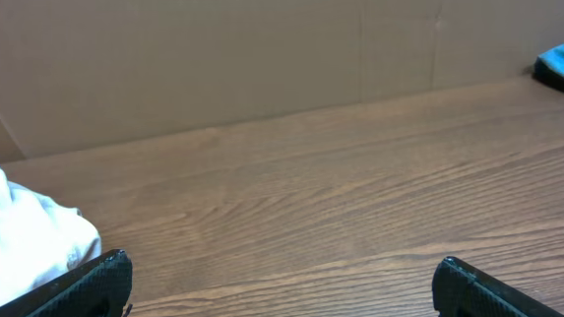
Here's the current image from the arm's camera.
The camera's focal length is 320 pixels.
(1) How far is the point at 387,85 from the point at 450,158?
A. 24.3 cm
B. 14.8 cm
Solution: A. 24.3 cm
(2) How much extra distance from the camera does the point at 164,31 have compared with the point at 450,158?
A. 7.1 cm
B. 10.4 cm
Solution: B. 10.4 cm
(3) Of the point at 415,66 and the point at 562,141, which is a longer way from the camera?
A. the point at 562,141
B. the point at 415,66
Solution: B. the point at 415,66
(4) Please report the distance between the lens and the point at 317,273.
A. 64.6 cm
B. 19.9 cm
C. 29.5 cm
D. 43.6 cm
Solution: C. 29.5 cm
(5) Which is nearest the camera out of the point at 370,176 and the point at 387,85?
A. the point at 370,176
B. the point at 387,85
Solution: A. the point at 370,176
(6) Could you work out the distance between the point at 370,176 and the point at 317,273?
A. 16.5 cm
B. 27.2 cm
Solution: A. 16.5 cm
